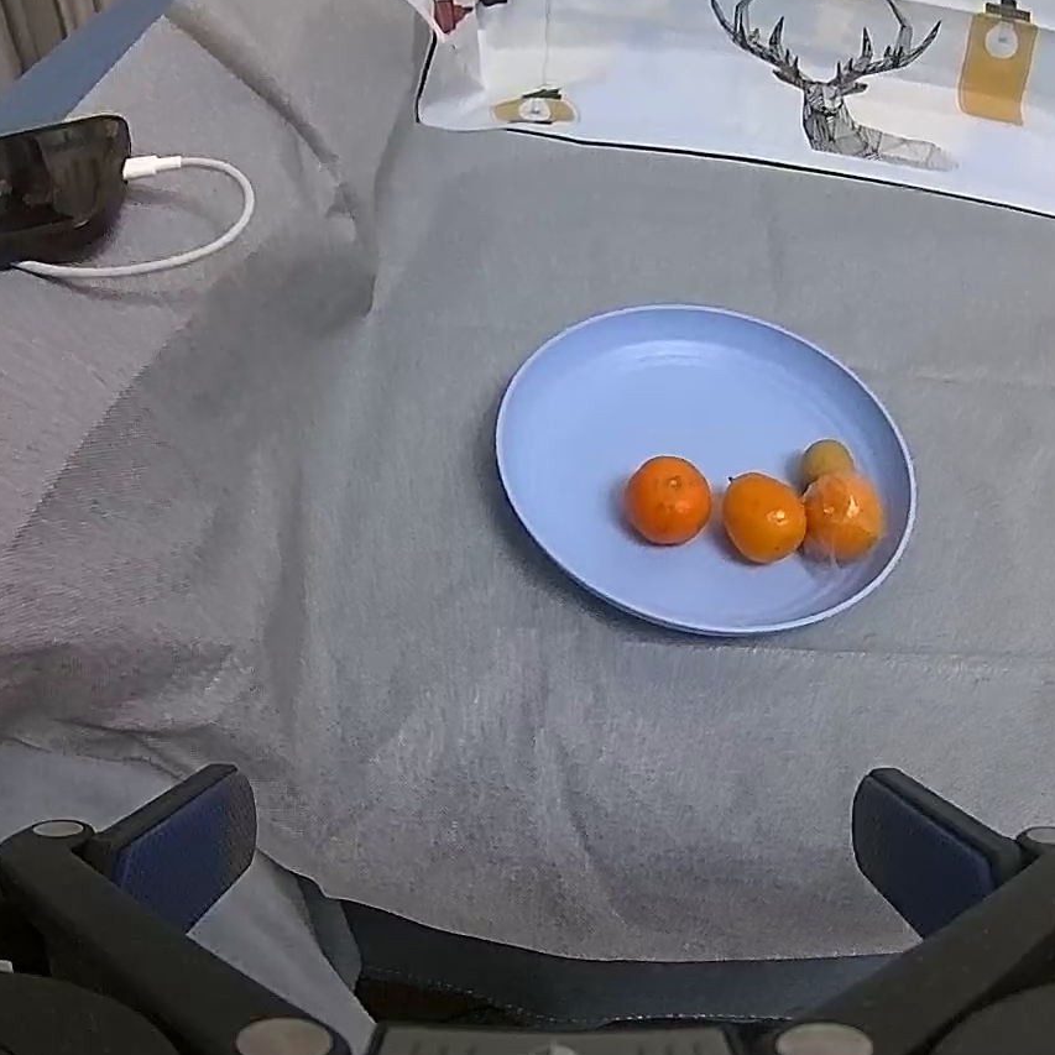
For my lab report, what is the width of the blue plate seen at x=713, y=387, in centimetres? 19.6 cm
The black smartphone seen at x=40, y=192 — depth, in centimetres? 27.9 cm
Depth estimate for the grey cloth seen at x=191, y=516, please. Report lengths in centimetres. 30.6 cm
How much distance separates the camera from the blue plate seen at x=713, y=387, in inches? 18.0 in
